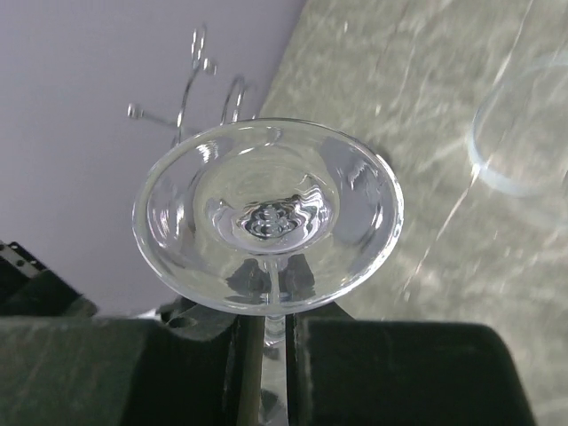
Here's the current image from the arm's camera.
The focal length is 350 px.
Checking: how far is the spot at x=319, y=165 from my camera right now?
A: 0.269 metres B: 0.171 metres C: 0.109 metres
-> C
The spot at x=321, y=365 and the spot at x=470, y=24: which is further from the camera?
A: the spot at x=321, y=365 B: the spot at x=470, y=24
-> B
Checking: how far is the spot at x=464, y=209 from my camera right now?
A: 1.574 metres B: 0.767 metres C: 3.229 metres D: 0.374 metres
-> D
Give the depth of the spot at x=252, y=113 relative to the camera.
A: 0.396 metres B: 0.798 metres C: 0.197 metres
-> B
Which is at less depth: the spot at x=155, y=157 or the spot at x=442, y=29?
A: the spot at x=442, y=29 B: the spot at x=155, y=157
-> A
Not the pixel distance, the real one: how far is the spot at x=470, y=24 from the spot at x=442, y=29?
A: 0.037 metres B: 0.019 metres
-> A
